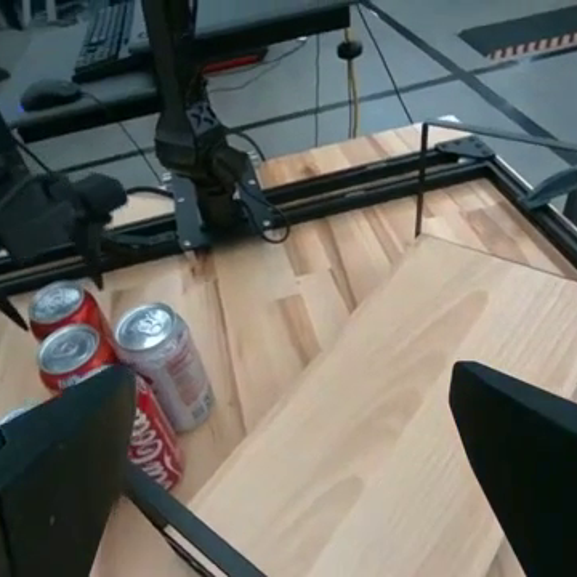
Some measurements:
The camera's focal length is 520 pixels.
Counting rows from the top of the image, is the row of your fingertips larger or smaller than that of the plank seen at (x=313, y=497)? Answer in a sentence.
The row number is smaller for the fingertips.
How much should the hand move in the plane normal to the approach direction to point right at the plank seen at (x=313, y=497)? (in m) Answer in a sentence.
To center the plank seen at (x=313, y=497) on the tool axis, the gripper moves 0.04 m to the right and 0.23 m down.
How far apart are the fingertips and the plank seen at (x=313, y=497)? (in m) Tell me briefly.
approx 0.32 m
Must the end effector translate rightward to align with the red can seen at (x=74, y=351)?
No.
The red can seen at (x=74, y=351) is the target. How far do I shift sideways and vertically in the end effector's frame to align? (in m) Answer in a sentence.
Move the gripper 0.16 m to the left and 0.14 m down.
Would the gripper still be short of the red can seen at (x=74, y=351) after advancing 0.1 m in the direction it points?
Yes.
